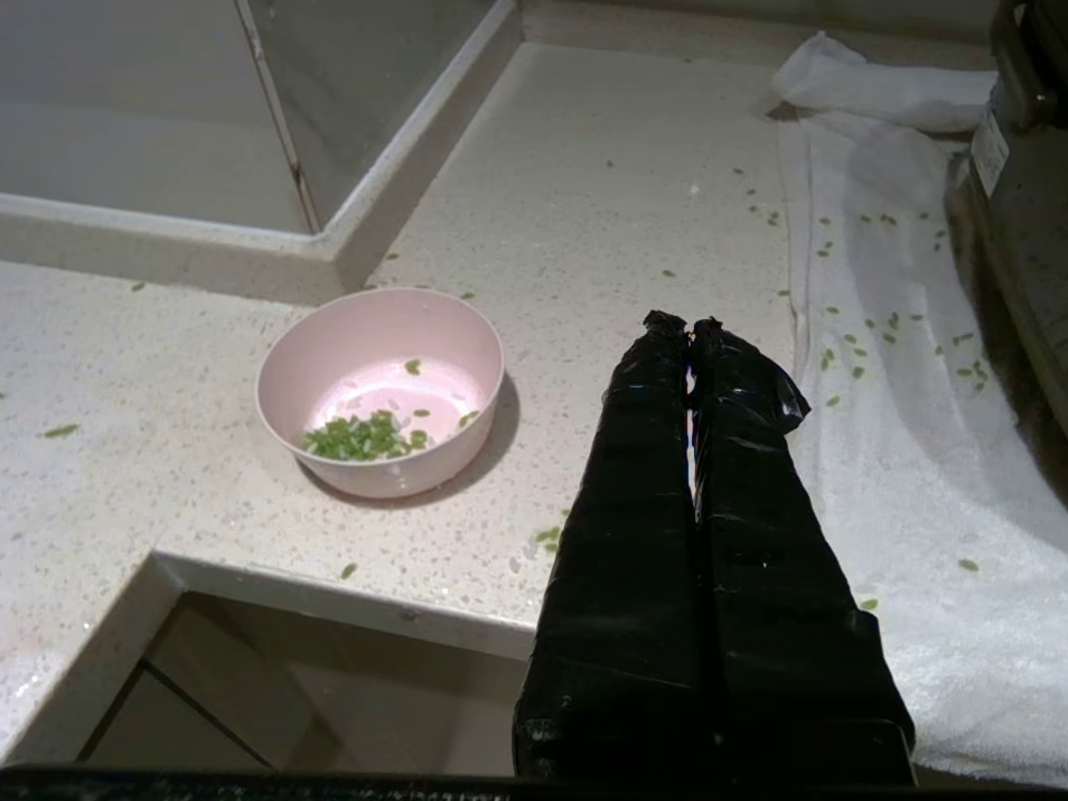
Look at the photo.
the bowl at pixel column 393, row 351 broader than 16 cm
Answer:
no
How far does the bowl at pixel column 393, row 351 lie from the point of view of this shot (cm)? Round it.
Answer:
41 cm
